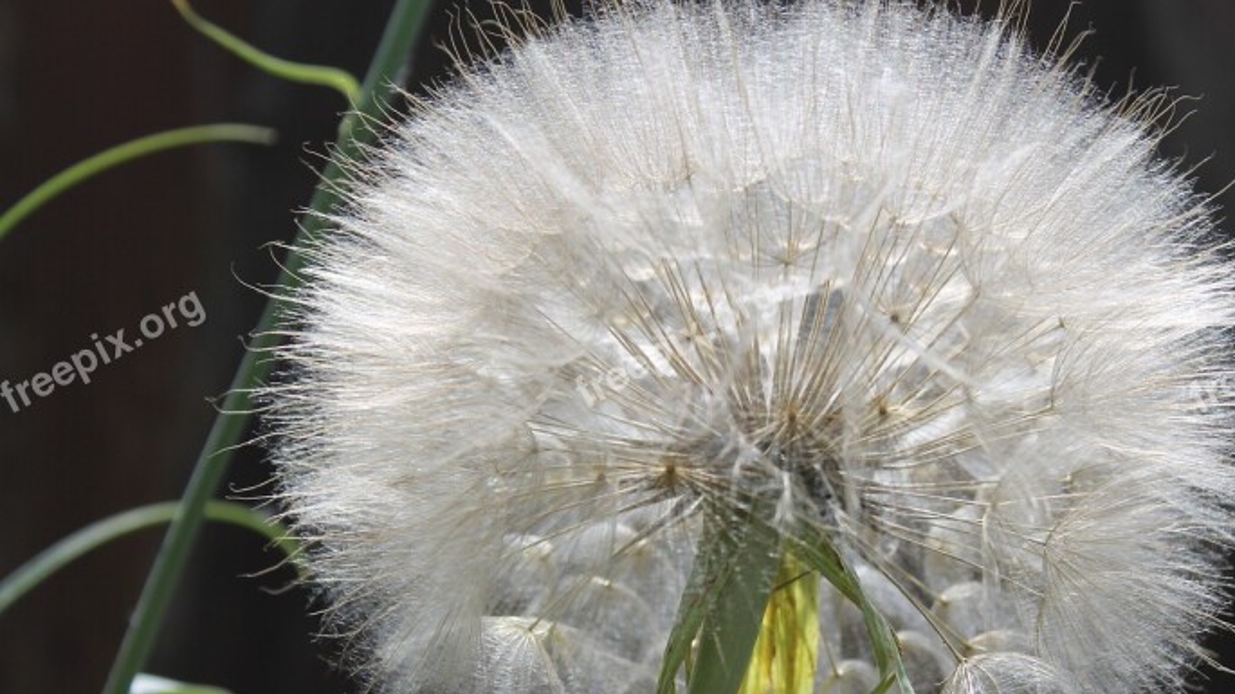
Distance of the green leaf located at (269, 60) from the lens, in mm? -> ~220 mm
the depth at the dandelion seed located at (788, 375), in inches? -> ~7.8 in
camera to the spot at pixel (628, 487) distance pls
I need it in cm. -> ~20.1 cm
